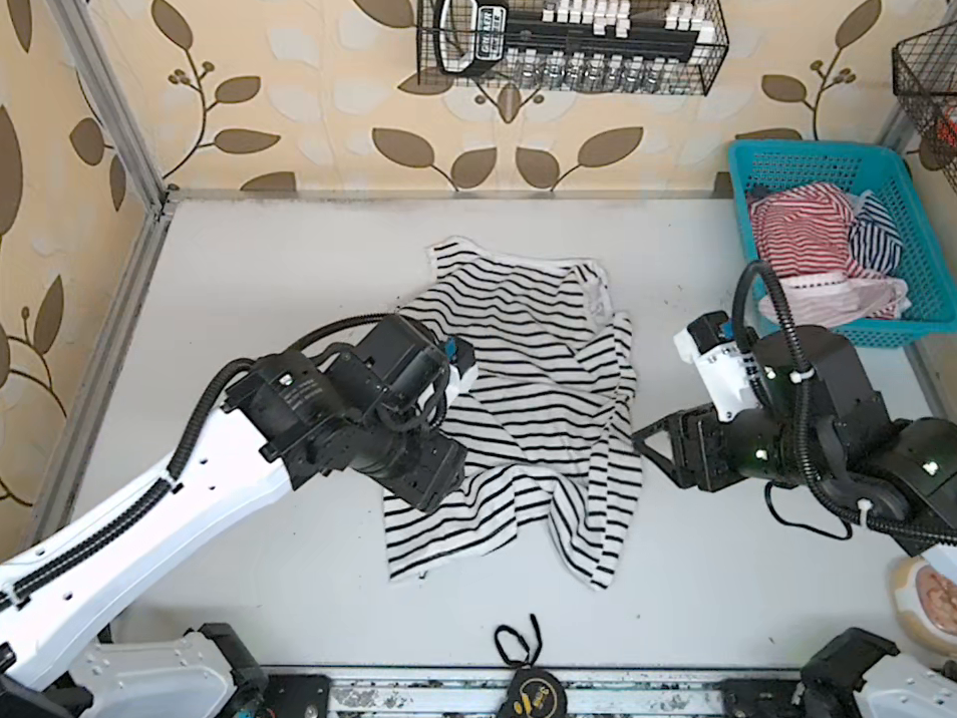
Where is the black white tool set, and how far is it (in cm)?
(570, 43), 84.9 cm
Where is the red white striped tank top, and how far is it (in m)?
(803, 233), 1.073 m
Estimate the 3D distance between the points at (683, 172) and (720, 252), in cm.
17.2
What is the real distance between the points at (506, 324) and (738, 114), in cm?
48.6
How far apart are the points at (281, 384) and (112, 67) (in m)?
0.803
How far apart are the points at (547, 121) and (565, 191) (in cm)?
15.8
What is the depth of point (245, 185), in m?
1.253
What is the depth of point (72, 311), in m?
1.012
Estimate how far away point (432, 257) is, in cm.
114.4
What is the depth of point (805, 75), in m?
1.090
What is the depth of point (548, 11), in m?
0.832
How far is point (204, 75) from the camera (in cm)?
109.1
